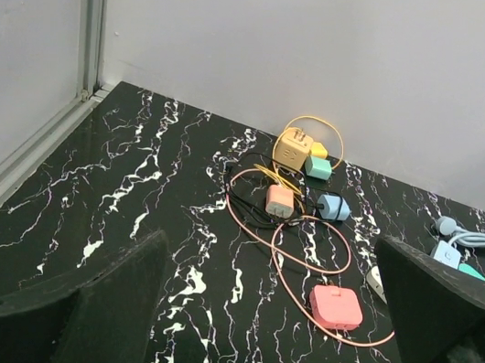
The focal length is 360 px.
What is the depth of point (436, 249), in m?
0.64
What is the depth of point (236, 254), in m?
0.49
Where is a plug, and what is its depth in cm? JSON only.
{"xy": [448, 254], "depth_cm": 63.0}
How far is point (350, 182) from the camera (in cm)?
74.5
